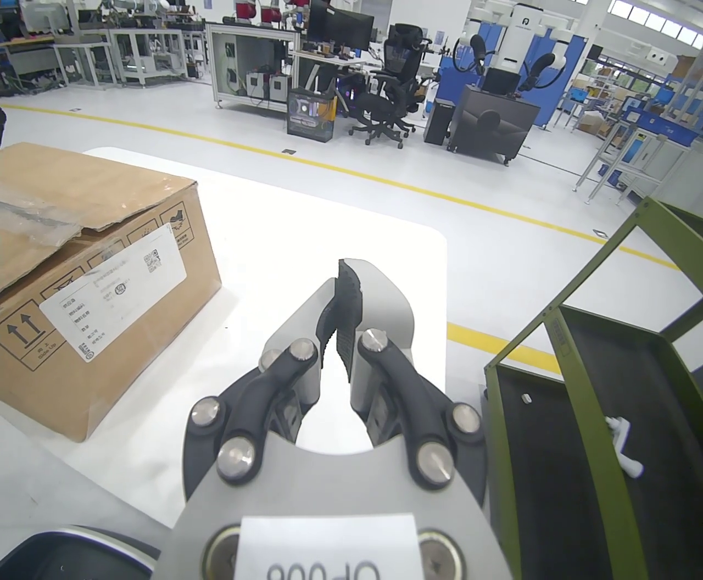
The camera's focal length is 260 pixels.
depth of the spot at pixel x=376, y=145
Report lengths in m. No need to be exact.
2.98
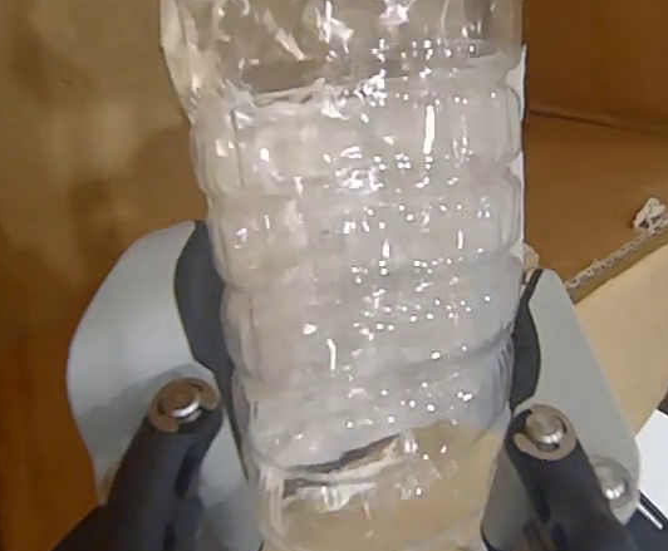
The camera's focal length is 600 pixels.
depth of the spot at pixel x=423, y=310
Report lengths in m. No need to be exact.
0.10
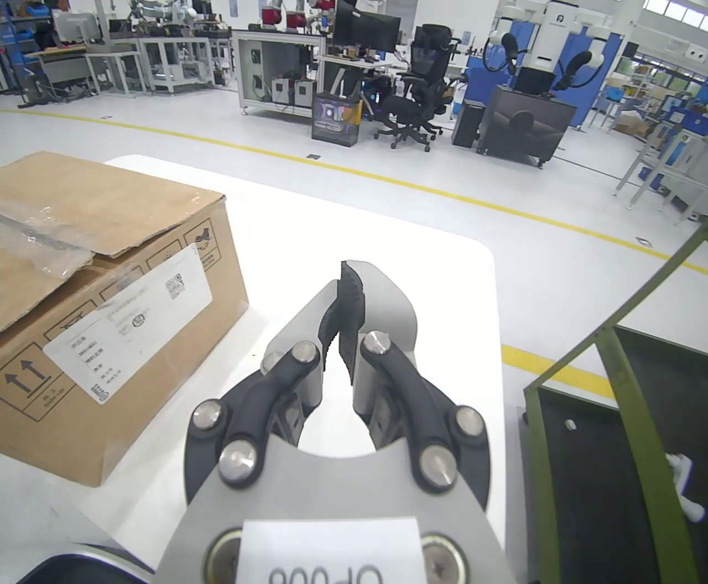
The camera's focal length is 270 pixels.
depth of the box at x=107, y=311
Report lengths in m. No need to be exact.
0.18
